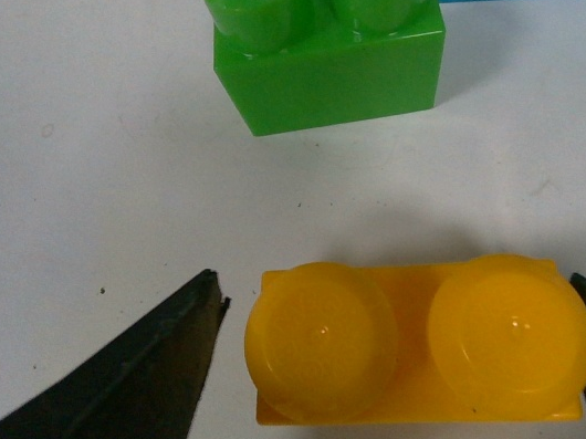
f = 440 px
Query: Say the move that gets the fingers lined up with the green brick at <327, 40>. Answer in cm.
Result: 1.5 centimeters left / 4.7 centimeters up.
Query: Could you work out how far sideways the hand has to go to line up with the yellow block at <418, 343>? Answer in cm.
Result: 0.3 centimeters right.
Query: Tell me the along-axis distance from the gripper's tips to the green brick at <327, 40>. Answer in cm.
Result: 4.1 centimeters.
